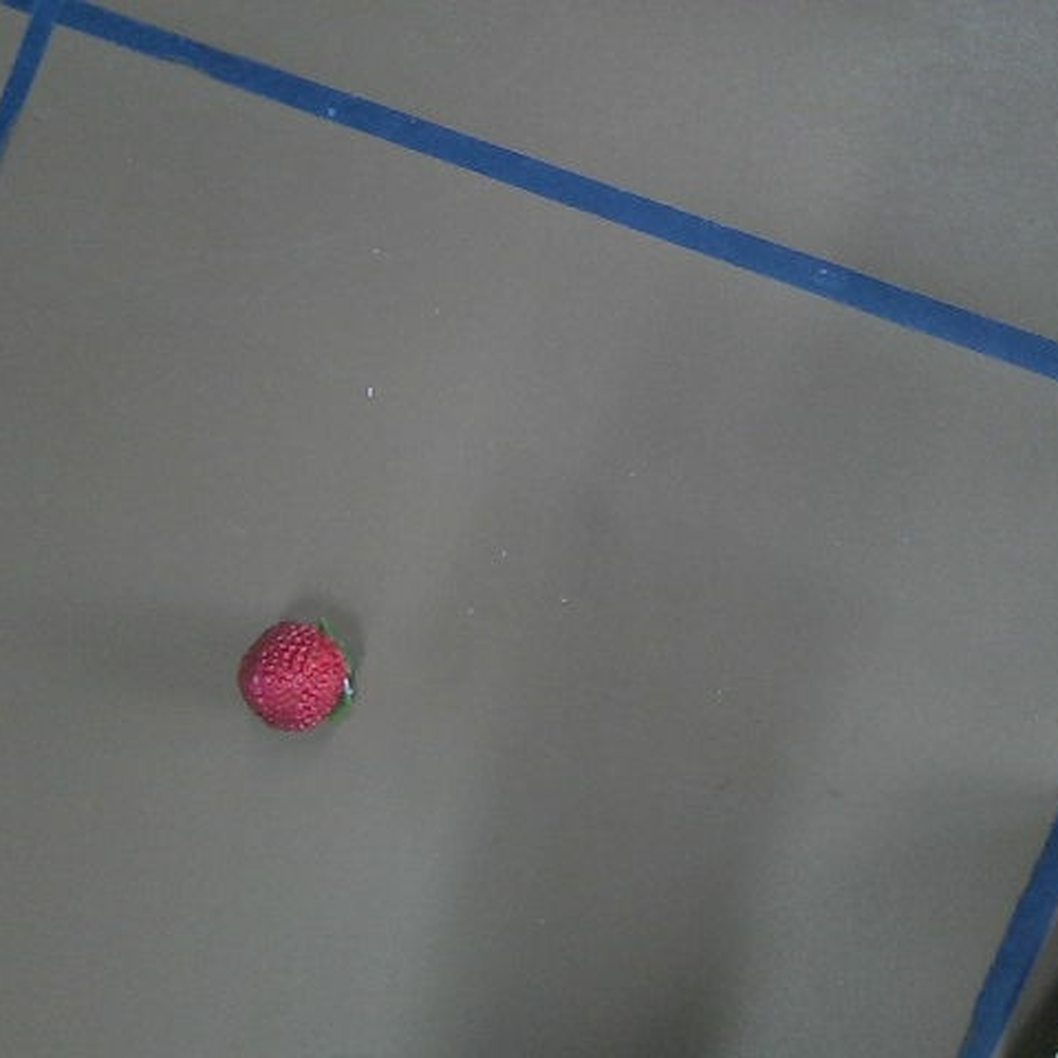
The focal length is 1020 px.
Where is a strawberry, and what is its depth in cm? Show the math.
Location: (296, 671)
Opposite edges: (250, 703), (340, 647)
Size in the image = √((340 - 250)² + (703 - 647)²) = 106 px
True size ≈ 3.0 cm
Depth = focal length × true size / size in the image = 1020 × 3.0 / 106 = 28.9 cm
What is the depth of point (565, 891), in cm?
30.6
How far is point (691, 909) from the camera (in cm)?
30.0
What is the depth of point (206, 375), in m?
0.330
